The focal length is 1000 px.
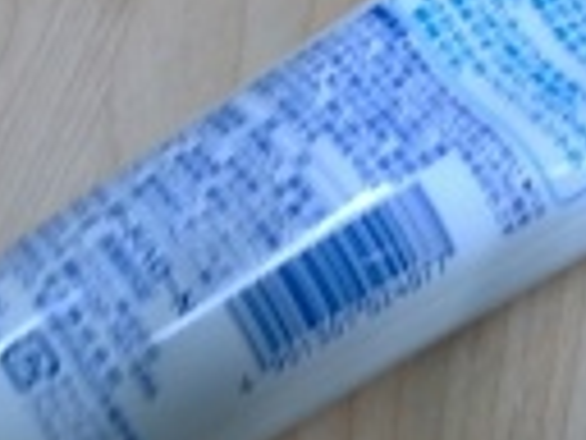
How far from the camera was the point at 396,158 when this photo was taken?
0.136 metres

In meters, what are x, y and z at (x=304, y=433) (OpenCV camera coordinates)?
(0.002, 0.033, 0.151)

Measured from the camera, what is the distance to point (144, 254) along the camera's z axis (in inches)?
5.12

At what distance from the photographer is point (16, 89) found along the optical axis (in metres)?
0.177

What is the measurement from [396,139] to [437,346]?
0.035m

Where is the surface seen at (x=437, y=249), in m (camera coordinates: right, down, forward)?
(0.019, 0.004, 0.135)

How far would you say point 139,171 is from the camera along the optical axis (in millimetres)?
140

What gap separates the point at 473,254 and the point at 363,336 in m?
0.019

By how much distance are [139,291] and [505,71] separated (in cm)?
6.1

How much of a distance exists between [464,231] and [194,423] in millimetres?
45

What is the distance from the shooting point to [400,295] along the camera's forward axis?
0.442 feet

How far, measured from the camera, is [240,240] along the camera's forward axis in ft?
0.429

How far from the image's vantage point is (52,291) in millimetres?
128

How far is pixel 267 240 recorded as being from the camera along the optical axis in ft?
0.429

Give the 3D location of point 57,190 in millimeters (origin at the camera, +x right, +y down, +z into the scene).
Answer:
(-40, -5, 170)

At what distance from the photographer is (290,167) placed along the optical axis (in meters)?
0.136

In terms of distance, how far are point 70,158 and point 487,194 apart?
0.240 ft
